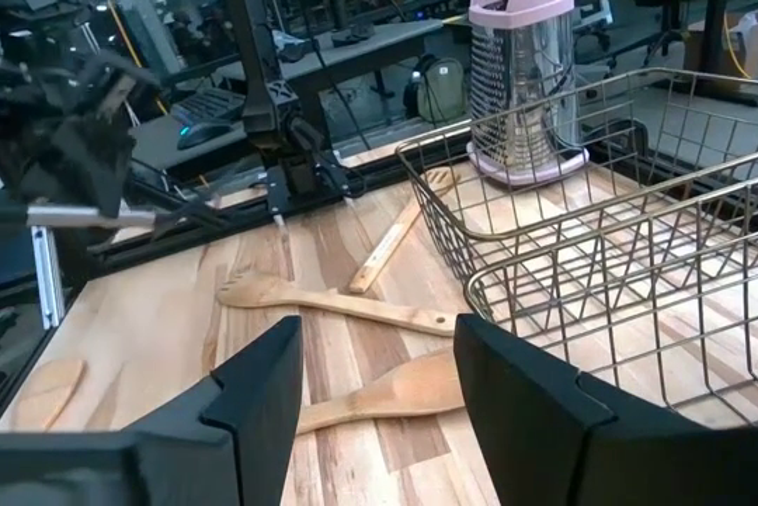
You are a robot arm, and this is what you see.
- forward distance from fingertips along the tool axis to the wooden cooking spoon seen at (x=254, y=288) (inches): 15
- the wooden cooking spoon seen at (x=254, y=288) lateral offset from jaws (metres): left: 0.11
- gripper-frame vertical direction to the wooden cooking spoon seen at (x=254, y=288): down
